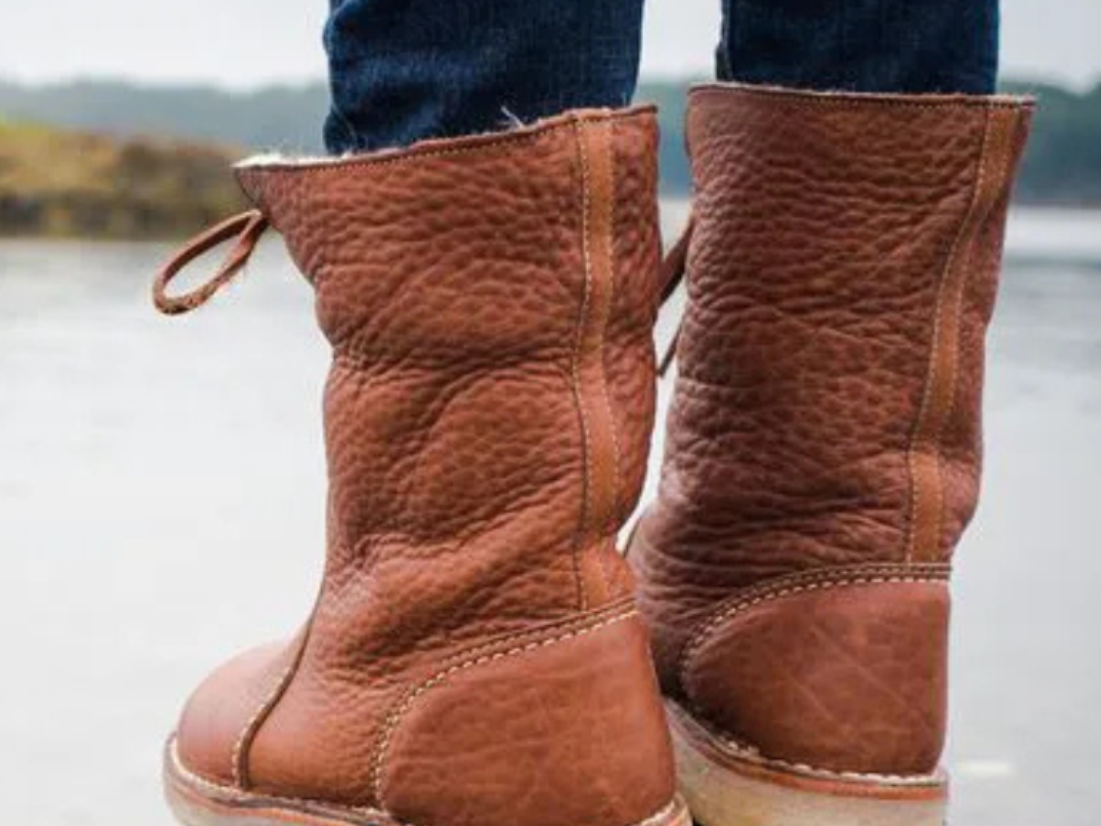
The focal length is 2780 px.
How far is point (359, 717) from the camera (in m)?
1.008
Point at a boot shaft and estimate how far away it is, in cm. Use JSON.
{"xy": [828, 417], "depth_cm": 102.8}
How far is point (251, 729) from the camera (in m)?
1.048
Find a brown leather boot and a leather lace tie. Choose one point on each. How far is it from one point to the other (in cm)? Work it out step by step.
Brown leather boot: at (461, 543), depth ≈ 98.5 cm
Leather lace tie: at (198, 247), depth ≈ 106.0 cm
Gap in the image plane ≈ 14.5 cm
Depth gap = 106.0 − 98.5 = 7.5 cm
Distance = √(gap in the image plane² + depth gap²) = √(14.5² + 7.5²) = 16.3 cm
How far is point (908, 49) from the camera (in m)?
1.021
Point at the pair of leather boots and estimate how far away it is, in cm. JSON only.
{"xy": [532, 480], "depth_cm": 97.1}
